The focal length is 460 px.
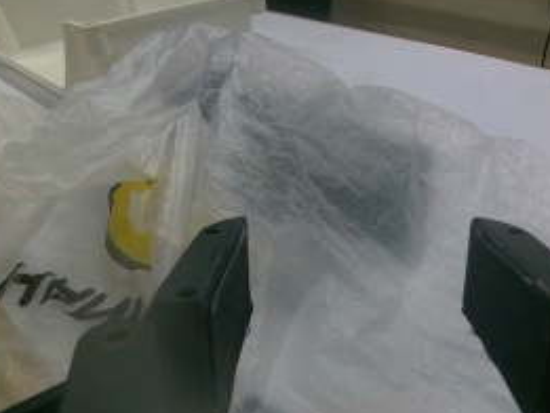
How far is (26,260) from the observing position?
0.272 m

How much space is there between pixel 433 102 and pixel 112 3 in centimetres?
48.1

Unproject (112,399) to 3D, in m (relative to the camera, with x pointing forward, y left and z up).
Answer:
(0.054, 0.018, -0.022)

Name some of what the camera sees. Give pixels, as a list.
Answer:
- bag (325, 182)

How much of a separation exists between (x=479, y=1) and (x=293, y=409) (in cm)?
157.4

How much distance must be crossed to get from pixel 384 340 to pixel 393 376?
1.8 centimetres

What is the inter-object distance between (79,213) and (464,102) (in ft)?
1.060

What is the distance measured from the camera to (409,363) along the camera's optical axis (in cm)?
19.1

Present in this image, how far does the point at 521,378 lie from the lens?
7.5 centimetres

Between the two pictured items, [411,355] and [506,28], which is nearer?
[411,355]

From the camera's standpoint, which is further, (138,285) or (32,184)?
(138,285)

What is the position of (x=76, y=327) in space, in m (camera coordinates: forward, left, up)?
(0.226, 0.094, -0.058)

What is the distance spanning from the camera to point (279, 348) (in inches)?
8.02

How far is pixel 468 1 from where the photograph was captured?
1437mm

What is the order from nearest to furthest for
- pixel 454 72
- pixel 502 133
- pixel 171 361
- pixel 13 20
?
pixel 171 361, pixel 502 133, pixel 454 72, pixel 13 20

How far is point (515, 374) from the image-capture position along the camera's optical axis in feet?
0.252

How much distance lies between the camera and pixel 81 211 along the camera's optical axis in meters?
0.302

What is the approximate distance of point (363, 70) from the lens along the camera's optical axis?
0.482 m
